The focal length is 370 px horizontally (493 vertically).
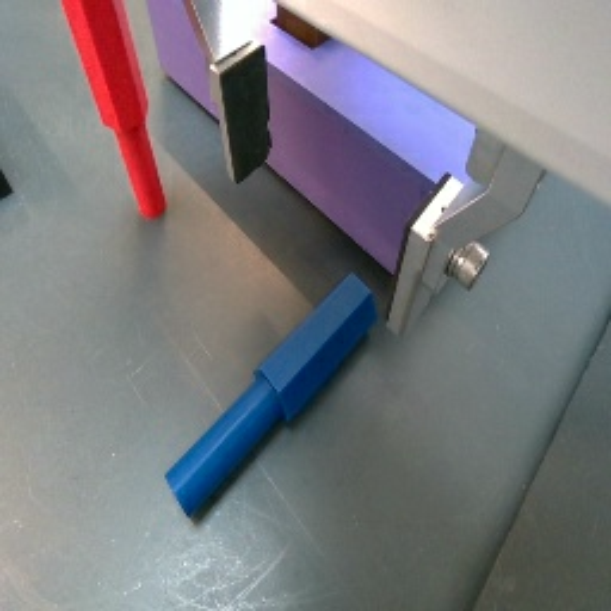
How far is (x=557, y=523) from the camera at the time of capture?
12.4 cm

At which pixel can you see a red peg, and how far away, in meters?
(115,108), 0.164 meters

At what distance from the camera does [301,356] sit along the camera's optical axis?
0.489ft

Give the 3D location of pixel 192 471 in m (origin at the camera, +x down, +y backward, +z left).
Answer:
(0.044, -0.131, 0.037)

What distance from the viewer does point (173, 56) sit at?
25.5cm

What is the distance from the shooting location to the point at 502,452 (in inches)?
6.05

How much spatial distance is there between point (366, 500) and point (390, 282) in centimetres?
8.4

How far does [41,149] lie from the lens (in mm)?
237

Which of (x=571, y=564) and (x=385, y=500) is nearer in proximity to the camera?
(x=571, y=564)

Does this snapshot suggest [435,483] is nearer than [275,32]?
Yes

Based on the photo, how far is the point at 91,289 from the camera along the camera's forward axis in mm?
187

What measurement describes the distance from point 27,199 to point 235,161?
0.451 ft

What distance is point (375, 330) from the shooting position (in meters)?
0.179

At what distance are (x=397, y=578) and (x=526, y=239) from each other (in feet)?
0.518

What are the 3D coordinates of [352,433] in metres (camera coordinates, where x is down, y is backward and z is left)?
(0.040, -0.156, -0.022)

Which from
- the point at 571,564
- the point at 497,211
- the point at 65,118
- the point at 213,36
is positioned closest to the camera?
the point at 497,211

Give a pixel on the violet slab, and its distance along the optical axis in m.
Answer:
(359, 146), 0.168 m

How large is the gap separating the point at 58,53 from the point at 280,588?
0.330 meters

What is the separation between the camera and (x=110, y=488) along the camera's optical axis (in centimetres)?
14.4
